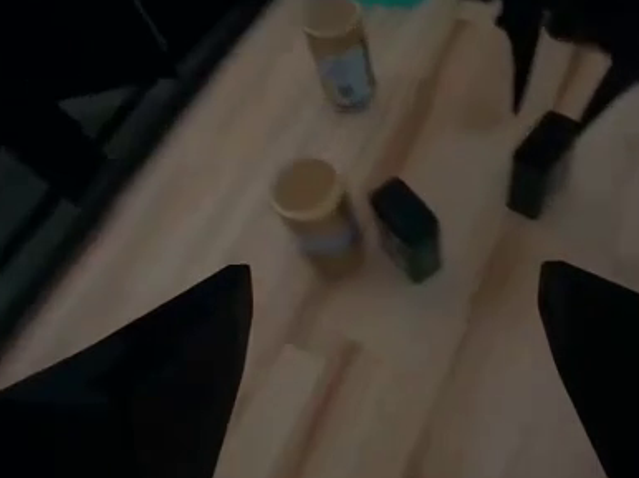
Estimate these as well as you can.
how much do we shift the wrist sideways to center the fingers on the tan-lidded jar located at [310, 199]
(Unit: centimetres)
left by 4.1 centimetres
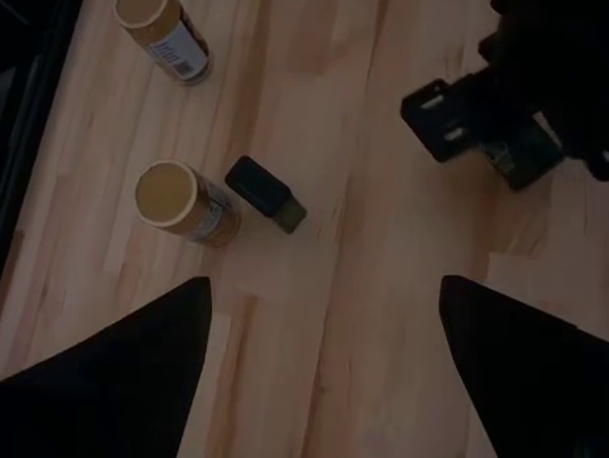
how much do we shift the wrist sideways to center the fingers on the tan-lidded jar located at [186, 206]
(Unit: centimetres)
left by 9.5 centimetres
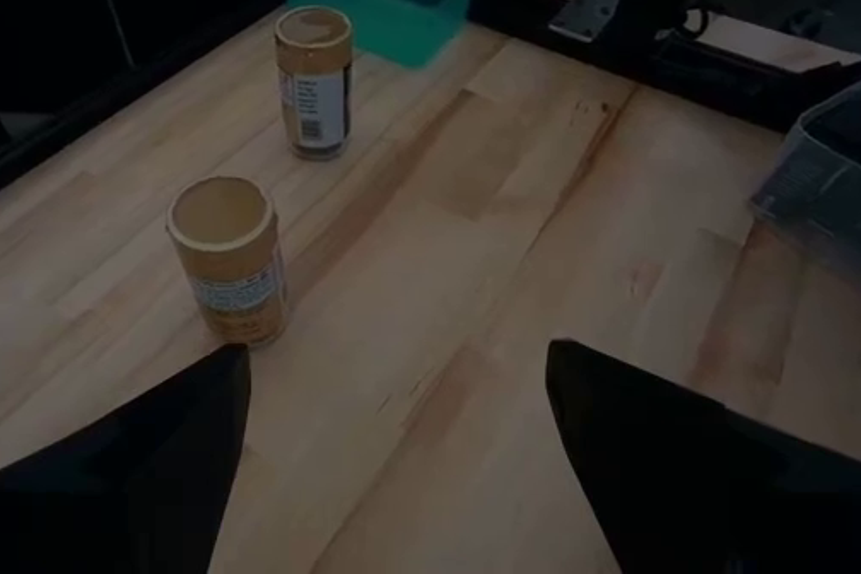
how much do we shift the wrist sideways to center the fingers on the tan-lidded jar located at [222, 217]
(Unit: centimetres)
left by 8.1 centimetres
